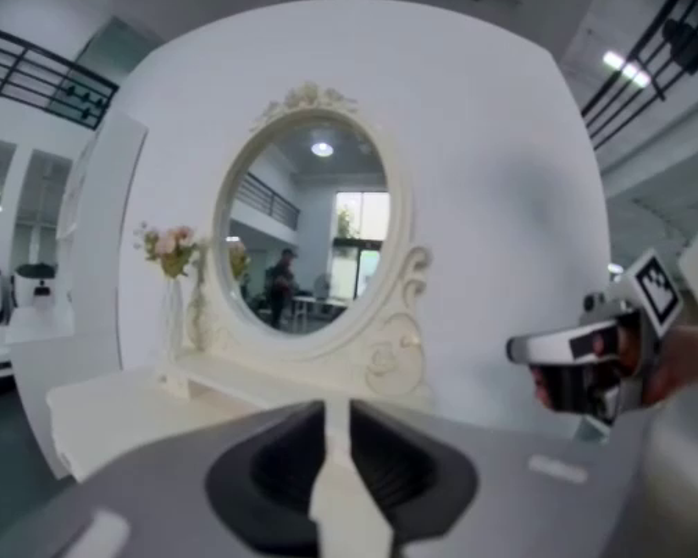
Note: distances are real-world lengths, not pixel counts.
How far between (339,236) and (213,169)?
51.9 centimetres

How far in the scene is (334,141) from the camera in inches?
18.76

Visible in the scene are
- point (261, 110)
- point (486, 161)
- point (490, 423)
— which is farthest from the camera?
point (261, 110)

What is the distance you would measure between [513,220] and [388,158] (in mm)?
301

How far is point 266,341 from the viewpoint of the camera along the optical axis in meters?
0.45

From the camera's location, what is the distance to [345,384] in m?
0.41

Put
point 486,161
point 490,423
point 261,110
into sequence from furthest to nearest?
point 261,110 > point 486,161 > point 490,423

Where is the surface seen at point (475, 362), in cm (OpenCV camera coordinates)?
(27.4, 17.2, 39.1)

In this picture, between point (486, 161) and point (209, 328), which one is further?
point (209, 328)

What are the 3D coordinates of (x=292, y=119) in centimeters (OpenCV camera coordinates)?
(-14.3, -43.5, 48.5)

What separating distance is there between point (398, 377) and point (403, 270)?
0.21m

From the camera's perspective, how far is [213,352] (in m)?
0.50

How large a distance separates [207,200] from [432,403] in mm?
770

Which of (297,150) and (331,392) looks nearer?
(331,392)

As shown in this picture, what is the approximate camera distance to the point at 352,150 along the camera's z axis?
45.8 centimetres

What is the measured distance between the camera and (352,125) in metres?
0.44

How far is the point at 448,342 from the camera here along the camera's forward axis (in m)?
0.41

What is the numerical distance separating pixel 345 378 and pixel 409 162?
0.50 metres

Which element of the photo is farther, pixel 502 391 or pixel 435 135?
pixel 435 135

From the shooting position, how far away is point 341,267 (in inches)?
17.81

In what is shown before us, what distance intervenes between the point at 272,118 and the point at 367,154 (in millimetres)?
291

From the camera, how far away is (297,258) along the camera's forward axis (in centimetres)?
49.3

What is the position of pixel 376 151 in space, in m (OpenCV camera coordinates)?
(0.061, -0.279, 0.424)
